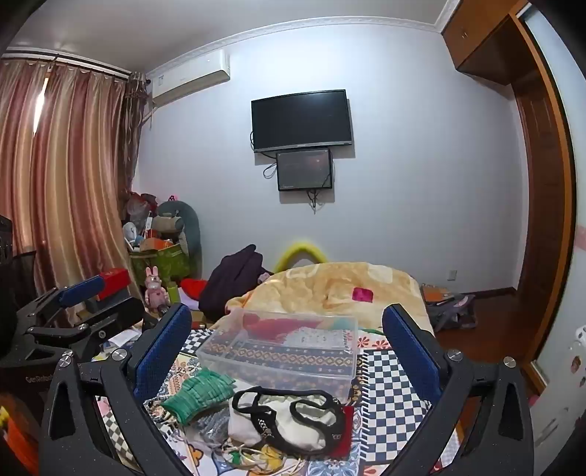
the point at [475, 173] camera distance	136.3 centimetres
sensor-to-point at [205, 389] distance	25.6 centimetres
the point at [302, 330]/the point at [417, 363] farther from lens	the point at [302, 330]
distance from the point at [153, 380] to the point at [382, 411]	33.8 centimetres
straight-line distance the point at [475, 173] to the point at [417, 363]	202.0 centimetres
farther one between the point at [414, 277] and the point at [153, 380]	the point at [414, 277]
